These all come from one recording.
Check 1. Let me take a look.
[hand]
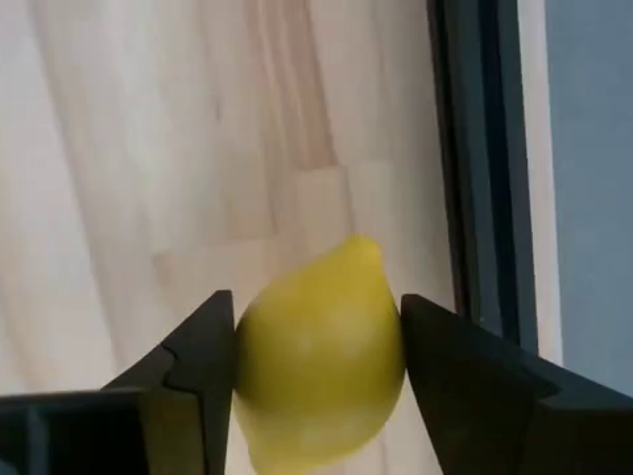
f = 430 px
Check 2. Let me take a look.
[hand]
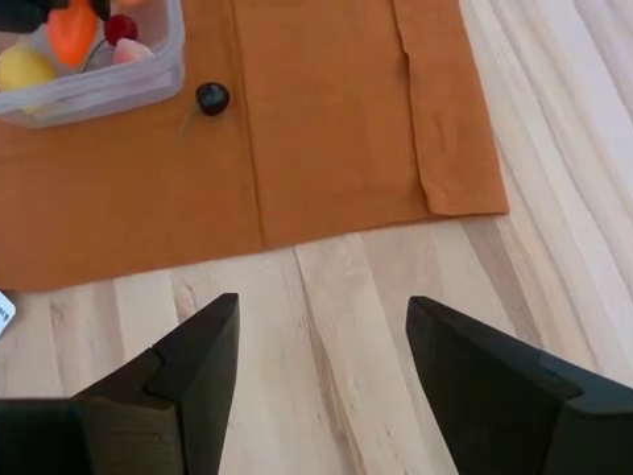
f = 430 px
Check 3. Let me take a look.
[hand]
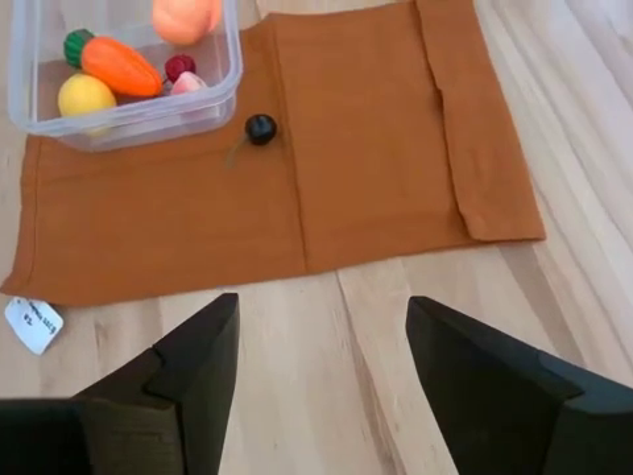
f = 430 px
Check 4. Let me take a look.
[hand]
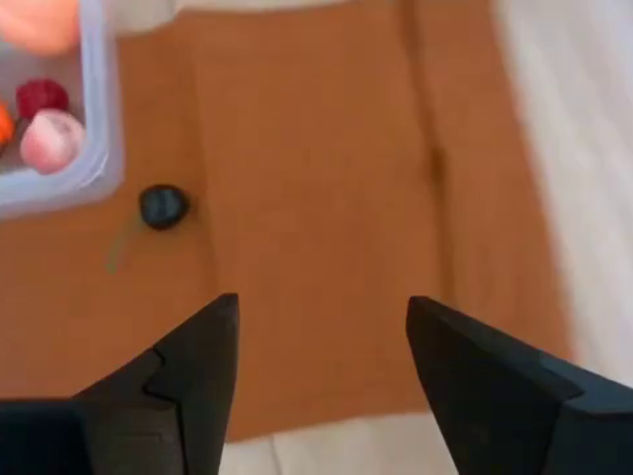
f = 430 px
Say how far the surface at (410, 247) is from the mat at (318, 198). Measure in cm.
My estimate is 5.4cm.
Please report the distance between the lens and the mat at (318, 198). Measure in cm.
Approximately 22.8cm.
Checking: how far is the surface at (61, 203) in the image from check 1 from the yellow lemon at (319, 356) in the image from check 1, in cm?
I'd say 11.9cm.
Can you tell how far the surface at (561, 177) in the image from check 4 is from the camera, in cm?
Depth: 24.0cm.
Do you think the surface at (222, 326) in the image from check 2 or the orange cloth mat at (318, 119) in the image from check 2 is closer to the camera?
The surface at (222, 326) in the image from check 2 is closest.
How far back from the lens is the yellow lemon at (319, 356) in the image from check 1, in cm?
9.1cm, roughly.
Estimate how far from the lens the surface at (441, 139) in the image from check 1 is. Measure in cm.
Its depth is about 16.7cm.
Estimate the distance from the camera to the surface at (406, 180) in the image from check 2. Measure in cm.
Close to 31.4cm.
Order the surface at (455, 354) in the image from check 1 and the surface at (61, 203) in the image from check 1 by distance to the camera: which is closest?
Should be the surface at (455, 354) in the image from check 1.
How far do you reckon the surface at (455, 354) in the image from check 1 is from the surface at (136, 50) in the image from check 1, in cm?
Straight line: 14.3cm.
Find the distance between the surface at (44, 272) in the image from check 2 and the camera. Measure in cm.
Depth: 29.7cm.
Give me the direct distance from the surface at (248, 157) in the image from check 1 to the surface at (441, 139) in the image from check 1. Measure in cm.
I'd say 7.3cm.
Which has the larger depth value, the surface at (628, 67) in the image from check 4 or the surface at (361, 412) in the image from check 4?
the surface at (628, 67) in the image from check 4
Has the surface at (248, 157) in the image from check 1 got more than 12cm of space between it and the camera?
yes
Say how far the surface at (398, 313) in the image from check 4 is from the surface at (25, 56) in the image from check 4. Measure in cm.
The distance is about 26.0cm.
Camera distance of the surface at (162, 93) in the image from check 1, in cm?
It's 15.1cm away.
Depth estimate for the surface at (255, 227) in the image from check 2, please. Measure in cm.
Roughly 30.6cm from the viewpoint.
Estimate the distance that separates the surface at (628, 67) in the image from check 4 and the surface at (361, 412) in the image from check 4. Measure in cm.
Roughly 23.9cm in a straight line.
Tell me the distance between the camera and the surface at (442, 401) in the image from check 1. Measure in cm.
About 8.7cm from the camera.
